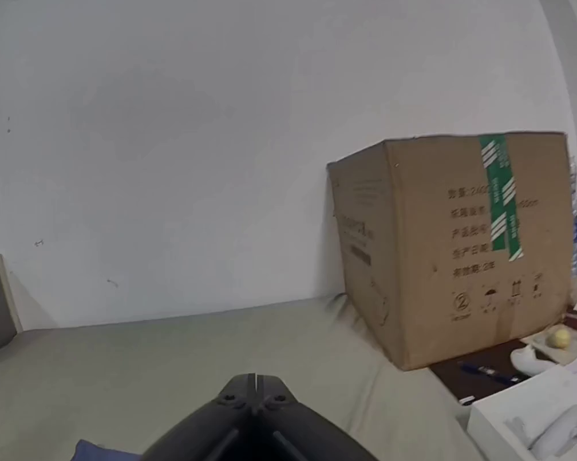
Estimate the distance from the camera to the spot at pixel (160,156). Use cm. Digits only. 115.5
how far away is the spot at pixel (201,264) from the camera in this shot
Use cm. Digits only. 121.1
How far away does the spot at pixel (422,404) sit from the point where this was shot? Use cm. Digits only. 53.0
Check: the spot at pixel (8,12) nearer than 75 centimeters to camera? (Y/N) N
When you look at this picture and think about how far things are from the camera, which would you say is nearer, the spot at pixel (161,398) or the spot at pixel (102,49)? spot at pixel (161,398)
